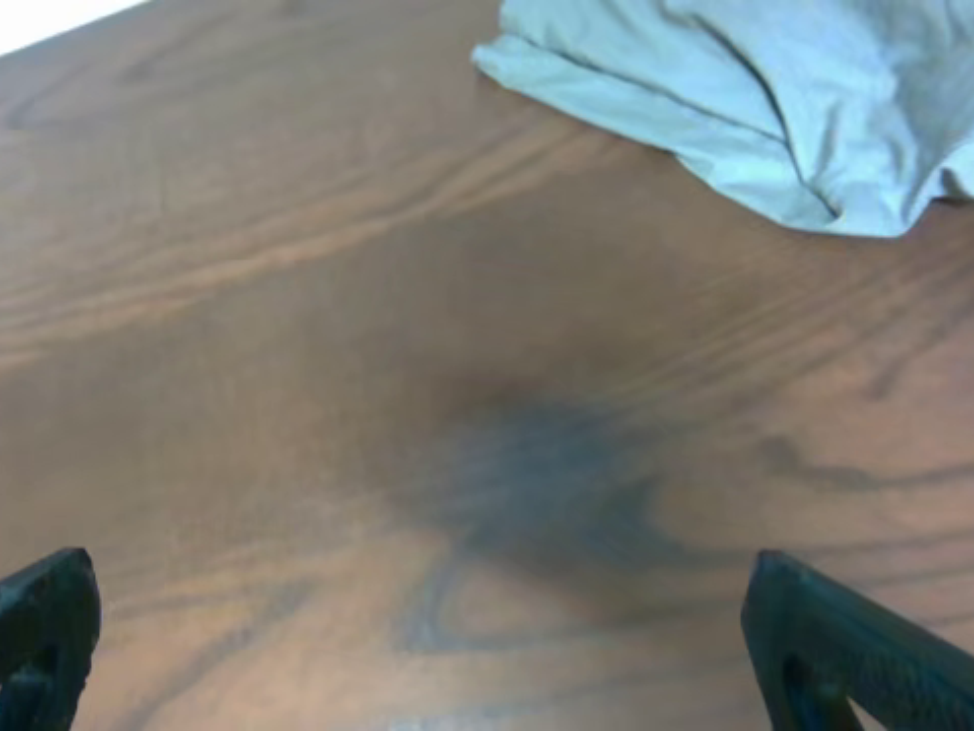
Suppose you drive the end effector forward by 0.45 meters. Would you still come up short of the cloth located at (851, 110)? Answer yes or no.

no

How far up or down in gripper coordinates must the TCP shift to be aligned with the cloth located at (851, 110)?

up: 0.049 meters

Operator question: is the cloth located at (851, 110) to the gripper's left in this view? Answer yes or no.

no

